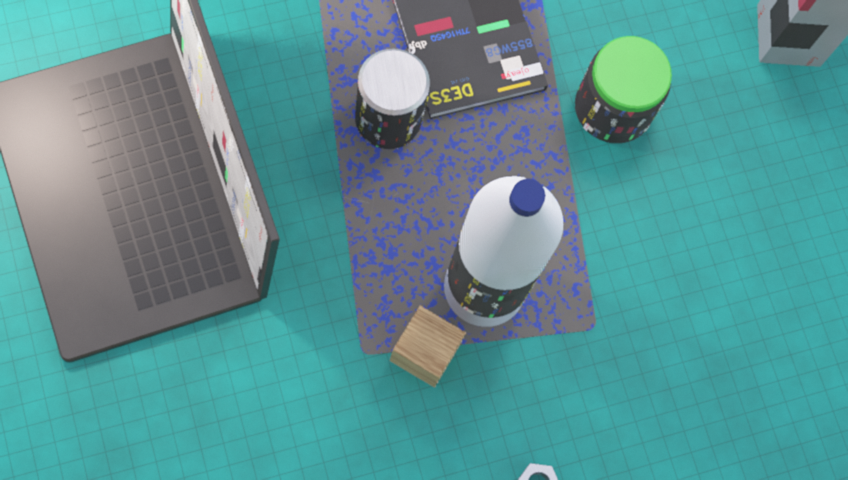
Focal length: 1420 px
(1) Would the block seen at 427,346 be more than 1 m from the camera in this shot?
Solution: Yes
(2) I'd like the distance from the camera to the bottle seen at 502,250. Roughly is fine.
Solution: 1.3 m
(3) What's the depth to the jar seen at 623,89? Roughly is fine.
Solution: 1.5 m
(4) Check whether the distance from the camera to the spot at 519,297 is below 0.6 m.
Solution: No
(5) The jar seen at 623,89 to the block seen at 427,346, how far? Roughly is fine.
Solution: 0.3 m
